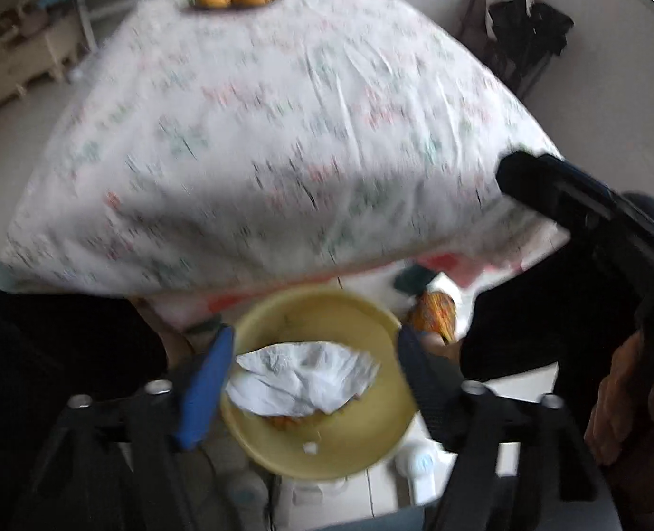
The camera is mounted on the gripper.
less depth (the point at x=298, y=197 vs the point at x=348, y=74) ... the point at x=298, y=197
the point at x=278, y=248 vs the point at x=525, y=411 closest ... the point at x=525, y=411
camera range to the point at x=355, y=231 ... 23.7 centimetres
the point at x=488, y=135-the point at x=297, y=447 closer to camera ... the point at x=488, y=135
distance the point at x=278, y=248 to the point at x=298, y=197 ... 5.2 centimetres
